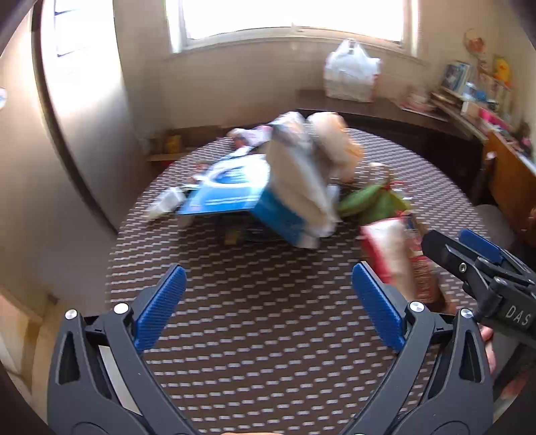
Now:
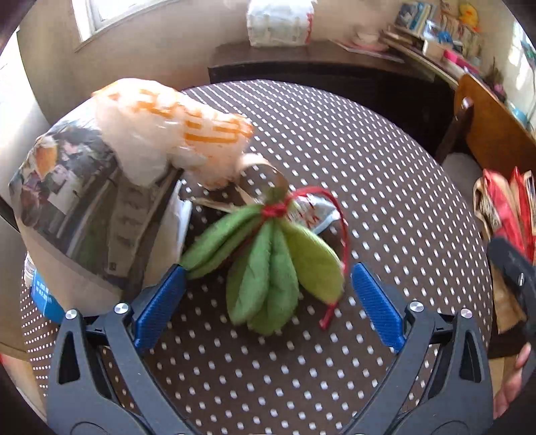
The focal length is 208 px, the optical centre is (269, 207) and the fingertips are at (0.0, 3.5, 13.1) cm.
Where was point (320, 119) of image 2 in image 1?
[375, 159]
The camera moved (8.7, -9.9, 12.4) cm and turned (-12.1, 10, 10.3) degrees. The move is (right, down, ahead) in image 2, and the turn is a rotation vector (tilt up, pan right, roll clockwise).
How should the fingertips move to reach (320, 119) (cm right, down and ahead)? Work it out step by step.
In image 1: (375, 159)
Lens distortion: too large to triangulate
Depth ≈ 21.5 cm
Right of the camera ≈ 5.8 cm
Down from the camera ≈ -10.0 cm
From the fingertips = (right, down, depth) − fingertips = (5.8, -10.0, 21.5) − (0.0, 3.5, 13.1) = (5.8, -13.5, 8.4) cm
Is that point where the fingertips would close? no
